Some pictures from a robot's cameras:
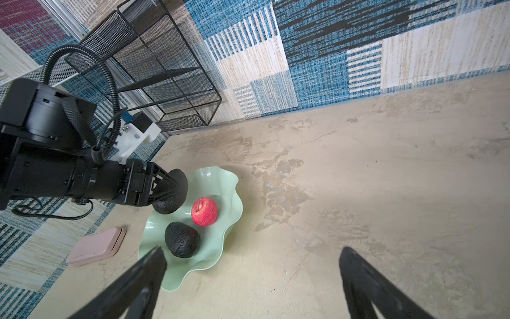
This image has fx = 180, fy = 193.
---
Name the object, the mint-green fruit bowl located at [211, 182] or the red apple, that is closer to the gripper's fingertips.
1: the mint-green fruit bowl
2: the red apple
2
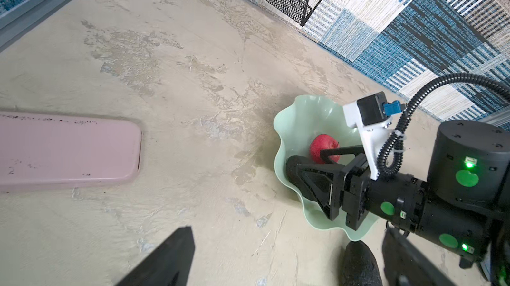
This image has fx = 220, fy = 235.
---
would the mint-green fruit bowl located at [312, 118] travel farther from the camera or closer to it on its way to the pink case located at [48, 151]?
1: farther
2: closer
2
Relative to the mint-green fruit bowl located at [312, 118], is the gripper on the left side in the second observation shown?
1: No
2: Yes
2
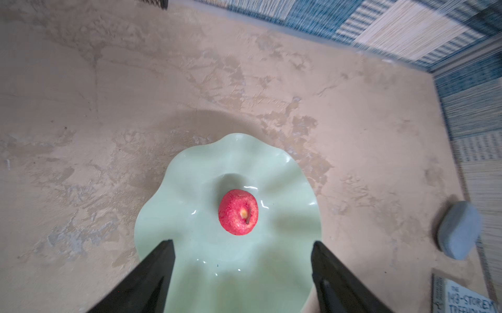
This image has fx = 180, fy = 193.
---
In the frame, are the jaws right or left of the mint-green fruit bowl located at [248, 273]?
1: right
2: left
2
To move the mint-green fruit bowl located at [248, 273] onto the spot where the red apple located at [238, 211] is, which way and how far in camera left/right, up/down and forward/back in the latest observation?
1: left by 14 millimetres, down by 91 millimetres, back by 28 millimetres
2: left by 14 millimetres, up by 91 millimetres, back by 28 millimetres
2
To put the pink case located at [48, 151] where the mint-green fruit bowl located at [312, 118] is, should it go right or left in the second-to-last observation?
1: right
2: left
1
